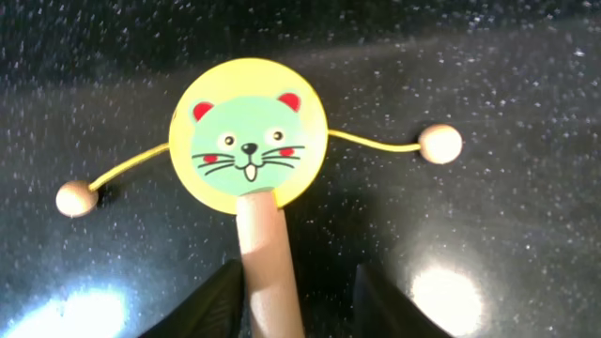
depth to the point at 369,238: 0.108 m
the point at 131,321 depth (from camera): 0.114 m
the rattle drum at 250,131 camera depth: 0.101 m
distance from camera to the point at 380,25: 0.108 m
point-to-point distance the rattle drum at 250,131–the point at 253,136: 0.002 m
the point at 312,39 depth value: 0.110 m
